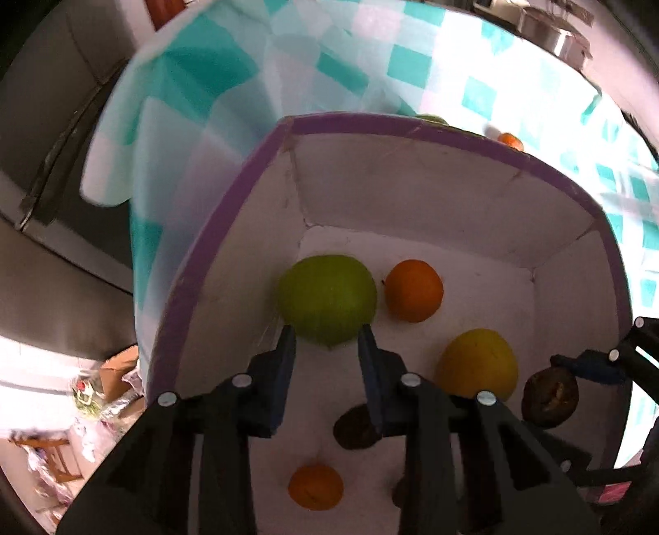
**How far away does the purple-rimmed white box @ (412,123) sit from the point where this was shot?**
121 mm

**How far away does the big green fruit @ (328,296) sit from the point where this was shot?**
142 mm

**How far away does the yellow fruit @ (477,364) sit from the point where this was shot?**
133 mm

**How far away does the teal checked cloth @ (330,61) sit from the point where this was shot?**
171 mm

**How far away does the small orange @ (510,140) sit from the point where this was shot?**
249 mm

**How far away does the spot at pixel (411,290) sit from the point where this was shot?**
168 mm

